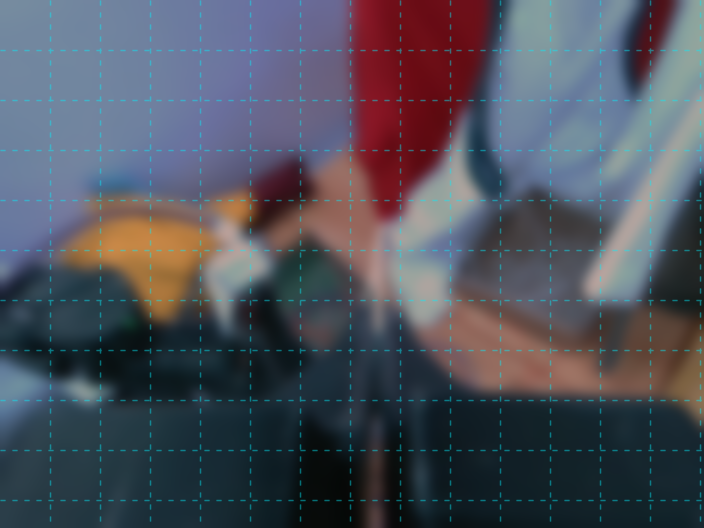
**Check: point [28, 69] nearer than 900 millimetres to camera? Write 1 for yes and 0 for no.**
1

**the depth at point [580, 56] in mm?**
516 millimetres

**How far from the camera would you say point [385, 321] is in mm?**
126 millimetres

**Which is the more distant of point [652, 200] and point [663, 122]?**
point [663, 122]

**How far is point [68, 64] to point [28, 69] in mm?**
46 millimetres

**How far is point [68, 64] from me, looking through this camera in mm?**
632 millimetres

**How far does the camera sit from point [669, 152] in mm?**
313 millimetres

